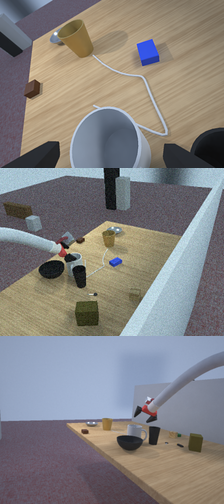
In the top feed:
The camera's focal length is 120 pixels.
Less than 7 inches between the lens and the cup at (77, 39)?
No
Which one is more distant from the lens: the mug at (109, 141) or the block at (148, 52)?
block
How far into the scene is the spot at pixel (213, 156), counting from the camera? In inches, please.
6.5
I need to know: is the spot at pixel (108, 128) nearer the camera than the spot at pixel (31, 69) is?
Yes
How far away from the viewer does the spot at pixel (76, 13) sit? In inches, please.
93.9
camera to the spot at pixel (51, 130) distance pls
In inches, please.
11.7
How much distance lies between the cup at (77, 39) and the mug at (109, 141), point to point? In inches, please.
11.1
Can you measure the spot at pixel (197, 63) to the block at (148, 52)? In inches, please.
4.1
